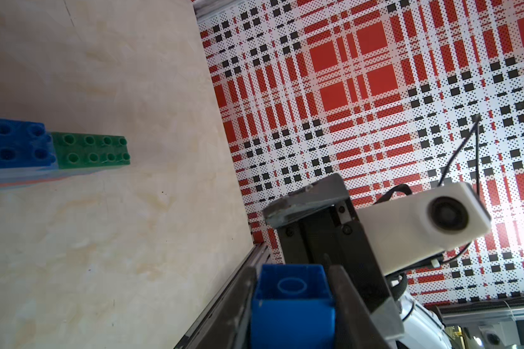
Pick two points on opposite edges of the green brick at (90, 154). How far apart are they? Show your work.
Physical span ~ 3.1 cm
Opposite edges: (90, 134), (90, 167)
Span in pixels = 167 - 134 = 33 px
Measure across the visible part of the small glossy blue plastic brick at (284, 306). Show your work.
Physical span ~ 2.9 cm
Opposite edges: (251, 307), (334, 306)
Span in pixels = sqrt((334 - 251)**2 + (307 - 306)**2) = 83 px
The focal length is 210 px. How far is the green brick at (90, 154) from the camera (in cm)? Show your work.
Distance from the camera = focal length * physical span / span in pixels = 210 * 3.1 / 33 = 19.7 cm
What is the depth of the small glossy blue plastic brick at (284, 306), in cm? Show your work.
Distance from the camera = focal length * physical span / span in pixels = 210 * 2.9 / 83 = 7.3 cm
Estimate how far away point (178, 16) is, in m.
0.540
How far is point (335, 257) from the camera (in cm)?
16.2
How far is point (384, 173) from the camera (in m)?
0.623
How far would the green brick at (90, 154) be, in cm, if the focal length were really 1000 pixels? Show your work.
Distance from the camera = focal length * physical span / span in pixels = 1000 * 3.1 / 33 = 93.9 cm
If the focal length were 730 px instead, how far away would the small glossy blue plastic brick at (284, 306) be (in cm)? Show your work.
Distance from the camera = focal length * physical span / span in pixels = 730 * 2.9 / 83 = 25.5 cm
